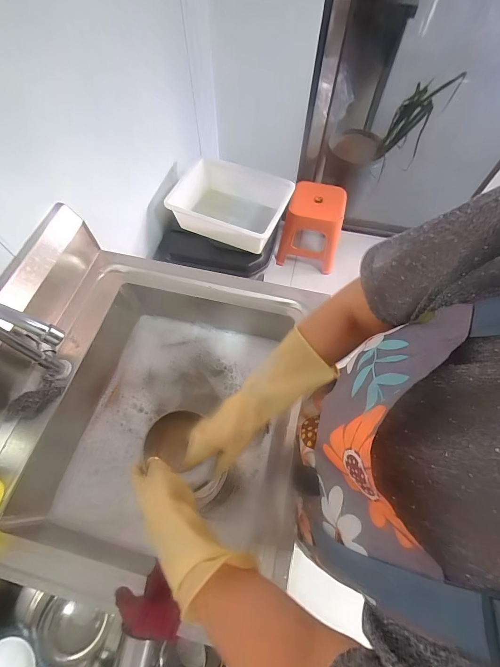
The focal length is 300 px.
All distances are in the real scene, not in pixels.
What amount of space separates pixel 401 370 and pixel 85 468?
690mm

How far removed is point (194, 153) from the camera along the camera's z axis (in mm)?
1156

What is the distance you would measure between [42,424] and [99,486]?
17.9 cm

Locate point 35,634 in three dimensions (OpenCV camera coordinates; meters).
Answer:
(-0.376, 0.526, 0.532)

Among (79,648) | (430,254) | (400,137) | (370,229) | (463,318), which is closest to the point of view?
(463,318)

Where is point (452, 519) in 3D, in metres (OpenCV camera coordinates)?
(0.116, 0.107, 0.175)

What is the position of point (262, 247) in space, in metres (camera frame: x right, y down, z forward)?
(0.040, -0.289, 1.017)

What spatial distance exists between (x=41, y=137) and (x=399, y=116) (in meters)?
1.50

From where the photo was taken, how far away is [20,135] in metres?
0.97

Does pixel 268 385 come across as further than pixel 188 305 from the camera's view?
No

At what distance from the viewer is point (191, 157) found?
1.16 meters

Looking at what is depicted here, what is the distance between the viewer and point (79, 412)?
0.76m

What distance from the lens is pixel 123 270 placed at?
2.345 feet

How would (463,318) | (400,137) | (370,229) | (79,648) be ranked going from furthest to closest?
(370,229) → (400,137) → (79,648) → (463,318)

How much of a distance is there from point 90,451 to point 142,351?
260 millimetres

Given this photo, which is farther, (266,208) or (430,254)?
(266,208)

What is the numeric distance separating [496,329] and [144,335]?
2.537 ft

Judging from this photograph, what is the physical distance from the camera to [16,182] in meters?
1.03

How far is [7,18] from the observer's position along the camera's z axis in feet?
2.51

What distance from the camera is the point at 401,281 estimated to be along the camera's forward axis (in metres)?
0.28

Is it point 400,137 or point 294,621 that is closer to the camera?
point 294,621

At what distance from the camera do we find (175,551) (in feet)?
1.05

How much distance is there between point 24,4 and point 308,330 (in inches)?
41.84
